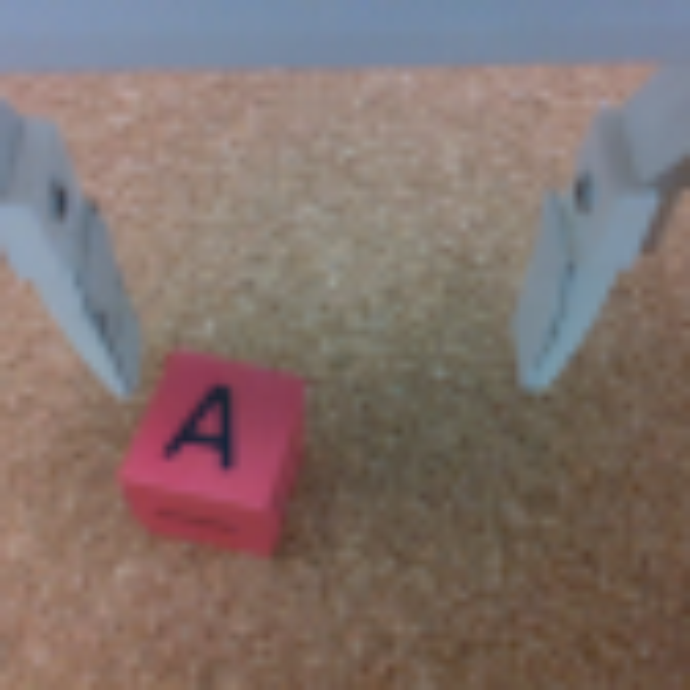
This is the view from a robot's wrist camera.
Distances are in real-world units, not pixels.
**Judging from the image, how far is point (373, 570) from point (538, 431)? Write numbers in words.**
six centimetres

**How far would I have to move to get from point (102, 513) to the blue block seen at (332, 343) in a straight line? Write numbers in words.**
no blue block visible

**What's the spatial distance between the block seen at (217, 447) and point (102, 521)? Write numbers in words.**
four centimetres

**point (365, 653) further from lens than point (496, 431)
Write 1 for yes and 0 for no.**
0

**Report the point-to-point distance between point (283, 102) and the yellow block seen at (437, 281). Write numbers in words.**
no yellow block in view

